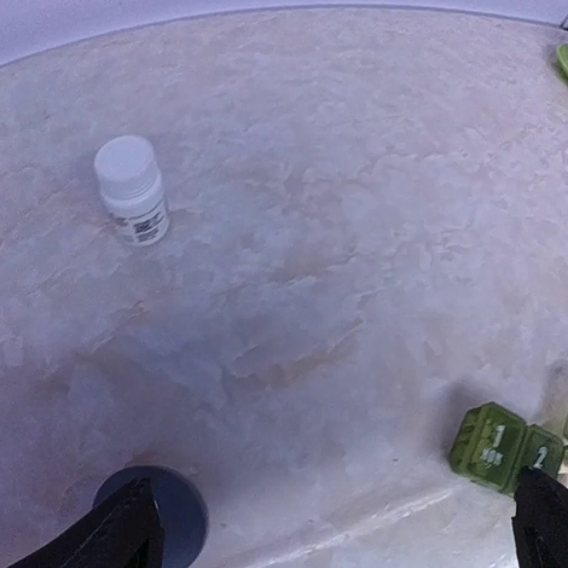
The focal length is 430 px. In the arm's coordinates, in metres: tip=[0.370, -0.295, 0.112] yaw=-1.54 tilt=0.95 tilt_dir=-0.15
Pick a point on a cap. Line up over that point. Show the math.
Cap: pixel (125, 162)
Where the gripper would land: (284, 497)
Offset right in the image ≈ -0.087 m
Offset up in the image ≈ 0.137 m
Image right, in the arm's axes = (cos(yaw), sin(yaw)) = (cos(-1.54), sin(-1.54)) = (0.031, -1.000)
Image up, in the arm's axes = (-sin(yaw), cos(yaw)) = (1.000, 0.031)
Move = offset right * image right + offset up * image up = -0.087 * (0.031, -1.000) + 0.137 * (1.000, 0.031) = (0.134, 0.091) m
Target = tip + move = (0.370, -0.295) + (0.134, 0.091) = (0.504, -0.204) m
Length of the move = sqrt(0.134^2 + 0.091^2) = 0.162 m
Already lined up (within 0.02 m)? 0.162 >= 0.02, so no
